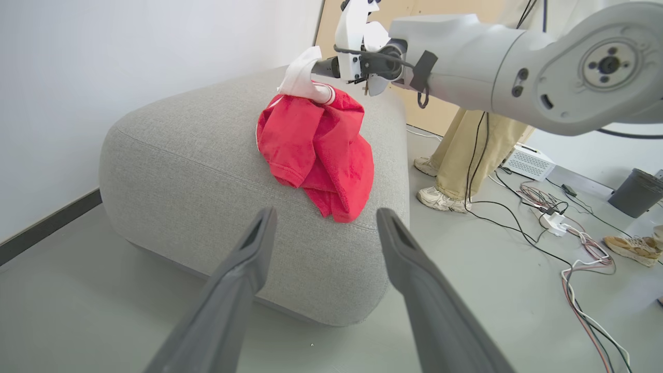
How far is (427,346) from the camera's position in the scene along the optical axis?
0.224ft

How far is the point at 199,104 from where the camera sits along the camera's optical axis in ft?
1.60

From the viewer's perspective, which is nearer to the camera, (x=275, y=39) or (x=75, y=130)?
(x=75, y=130)

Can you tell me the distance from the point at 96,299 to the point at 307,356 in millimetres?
466

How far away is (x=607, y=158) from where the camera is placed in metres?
2.04

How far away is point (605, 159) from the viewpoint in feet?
6.74

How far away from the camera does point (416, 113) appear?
2.05 m

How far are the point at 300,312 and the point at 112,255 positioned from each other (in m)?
0.49

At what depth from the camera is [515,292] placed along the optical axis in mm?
858

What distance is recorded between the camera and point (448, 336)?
2.45 inches

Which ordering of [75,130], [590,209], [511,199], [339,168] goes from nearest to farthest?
[339,168]
[75,130]
[511,199]
[590,209]

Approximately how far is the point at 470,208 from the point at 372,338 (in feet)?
3.02

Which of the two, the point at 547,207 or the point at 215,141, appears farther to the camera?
the point at 547,207

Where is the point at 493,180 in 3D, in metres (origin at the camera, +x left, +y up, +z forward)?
(-1.057, 0.111, 1.644)

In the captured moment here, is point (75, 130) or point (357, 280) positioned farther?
point (75, 130)

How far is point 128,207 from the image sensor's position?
44.2 centimetres

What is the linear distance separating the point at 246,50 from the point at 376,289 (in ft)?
3.56

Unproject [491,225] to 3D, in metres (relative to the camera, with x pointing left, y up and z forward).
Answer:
(-0.753, -0.134, 1.181)

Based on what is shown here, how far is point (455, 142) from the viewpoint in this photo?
3.555 feet

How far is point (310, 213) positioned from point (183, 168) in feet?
0.70

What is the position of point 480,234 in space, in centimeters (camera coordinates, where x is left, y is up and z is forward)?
(-65.2, -16.3, 110.0)

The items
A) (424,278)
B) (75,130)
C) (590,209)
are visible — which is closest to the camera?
(424,278)

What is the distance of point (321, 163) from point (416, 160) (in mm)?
1257
